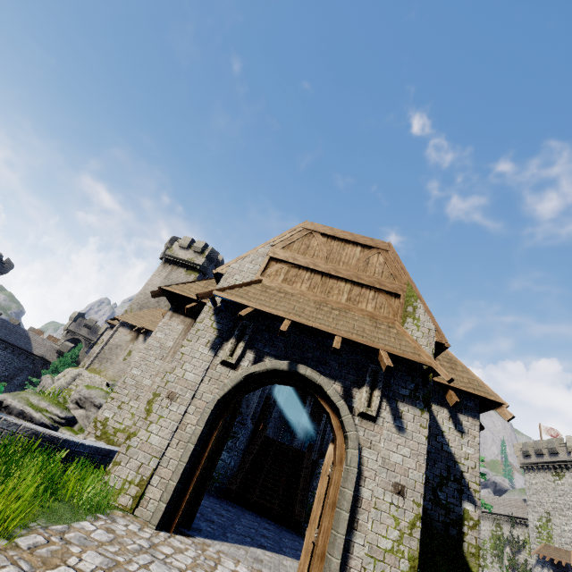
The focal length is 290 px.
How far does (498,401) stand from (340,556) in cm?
728

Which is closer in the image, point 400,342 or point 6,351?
point 400,342

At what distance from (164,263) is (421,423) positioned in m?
38.8

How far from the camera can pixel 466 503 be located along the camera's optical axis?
27.1 feet

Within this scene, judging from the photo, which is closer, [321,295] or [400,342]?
[400,342]

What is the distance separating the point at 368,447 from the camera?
6.39m

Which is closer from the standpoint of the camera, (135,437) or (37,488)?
(37,488)

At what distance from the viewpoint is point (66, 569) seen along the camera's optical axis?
322 cm

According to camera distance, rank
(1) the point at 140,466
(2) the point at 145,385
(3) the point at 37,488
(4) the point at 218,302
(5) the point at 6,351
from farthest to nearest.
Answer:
(5) the point at 6,351 → (2) the point at 145,385 → (4) the point at 218,302 → (1) the point at 140,466 → (3) the point at 37,488

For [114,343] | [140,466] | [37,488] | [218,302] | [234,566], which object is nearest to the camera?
[37,488]

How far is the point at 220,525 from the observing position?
25.1 ft

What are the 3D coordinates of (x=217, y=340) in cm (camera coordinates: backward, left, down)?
(-770, 184, 145)

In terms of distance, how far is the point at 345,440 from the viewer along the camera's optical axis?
645cm

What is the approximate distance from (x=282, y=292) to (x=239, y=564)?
6019mm

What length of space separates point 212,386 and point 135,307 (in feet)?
108

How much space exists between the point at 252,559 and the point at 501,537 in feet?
218

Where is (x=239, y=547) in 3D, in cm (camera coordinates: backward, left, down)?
(-650, 107, 594)

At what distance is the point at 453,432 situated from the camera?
30.5 feet

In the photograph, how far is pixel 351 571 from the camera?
5.27 metres

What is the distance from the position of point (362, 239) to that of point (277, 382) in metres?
5.52

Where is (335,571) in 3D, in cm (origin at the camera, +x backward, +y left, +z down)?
(-508, -88, 507)

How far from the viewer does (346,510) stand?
5555mm

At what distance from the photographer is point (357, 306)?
8.47m
